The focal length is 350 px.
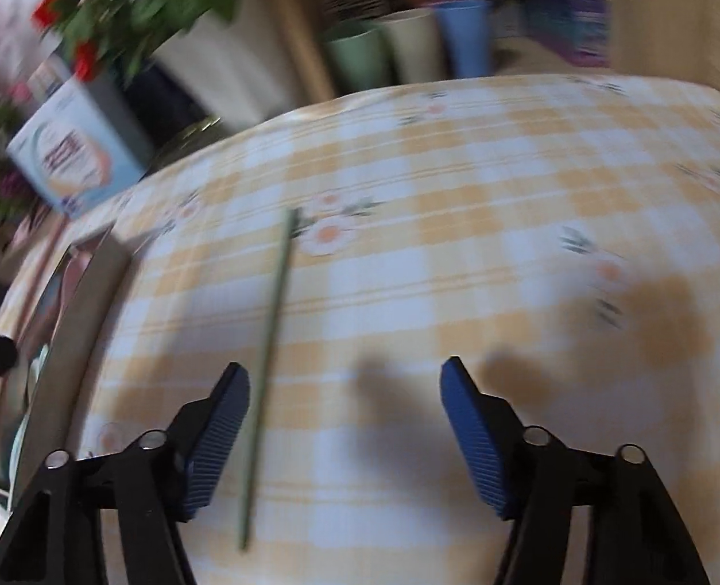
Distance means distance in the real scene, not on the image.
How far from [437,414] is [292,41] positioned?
0.35 m

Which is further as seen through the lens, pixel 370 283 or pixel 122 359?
pixel 122 359

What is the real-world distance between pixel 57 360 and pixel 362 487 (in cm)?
24.3

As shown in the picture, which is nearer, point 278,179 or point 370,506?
point 370,506

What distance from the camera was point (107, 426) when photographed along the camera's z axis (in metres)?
0.19

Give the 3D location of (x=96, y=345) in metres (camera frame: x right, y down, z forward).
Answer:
(-0.224, 0.047, 0.240)

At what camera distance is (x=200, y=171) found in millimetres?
366

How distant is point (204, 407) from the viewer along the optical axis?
0.09m

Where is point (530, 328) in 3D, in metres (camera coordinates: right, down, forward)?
(0.083, 0.018, 0.157)

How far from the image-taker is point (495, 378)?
149 millimetres

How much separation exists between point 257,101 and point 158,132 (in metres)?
0.34

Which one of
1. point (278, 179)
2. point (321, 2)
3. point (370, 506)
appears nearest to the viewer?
point (370, 506)

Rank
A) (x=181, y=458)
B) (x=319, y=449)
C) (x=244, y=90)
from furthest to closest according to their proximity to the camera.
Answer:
(x=244, y=90)
(x=319, y=449)
(x=181, y=458)

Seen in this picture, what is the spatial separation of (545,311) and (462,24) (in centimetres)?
36.3

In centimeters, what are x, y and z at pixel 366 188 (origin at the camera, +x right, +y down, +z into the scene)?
(0.5, -7.7, 25.7)

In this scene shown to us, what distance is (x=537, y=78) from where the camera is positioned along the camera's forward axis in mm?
308

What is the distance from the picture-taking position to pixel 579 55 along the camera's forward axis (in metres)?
0.34

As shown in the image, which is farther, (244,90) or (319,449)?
(244,90)

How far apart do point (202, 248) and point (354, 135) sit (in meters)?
0.17

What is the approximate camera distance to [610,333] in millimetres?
141

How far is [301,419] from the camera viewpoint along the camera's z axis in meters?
0.16

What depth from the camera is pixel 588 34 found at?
31.4cm

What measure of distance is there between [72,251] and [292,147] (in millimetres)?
273
